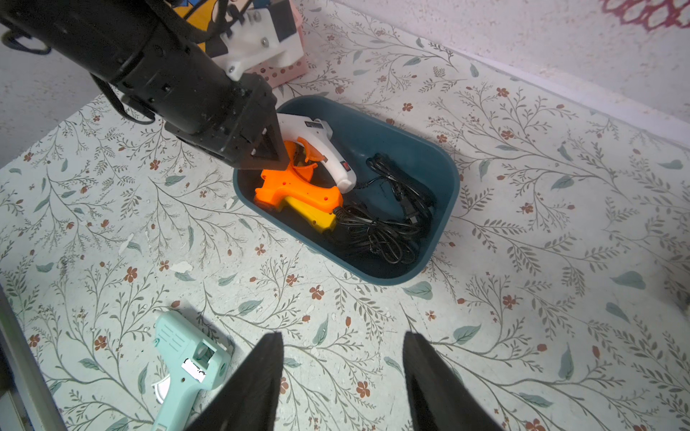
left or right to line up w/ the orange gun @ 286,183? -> Hmm, left.
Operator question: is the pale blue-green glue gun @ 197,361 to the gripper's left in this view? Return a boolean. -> True
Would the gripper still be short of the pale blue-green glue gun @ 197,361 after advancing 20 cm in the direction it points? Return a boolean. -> False
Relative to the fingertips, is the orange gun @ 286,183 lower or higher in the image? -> The orange gun @ 286,183 is higher in the image.
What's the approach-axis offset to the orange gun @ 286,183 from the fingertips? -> 22.4 cm from the fingertips.
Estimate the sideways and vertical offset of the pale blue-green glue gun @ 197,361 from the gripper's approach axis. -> It's 15.6 cm to the left and 16.2 cm down.
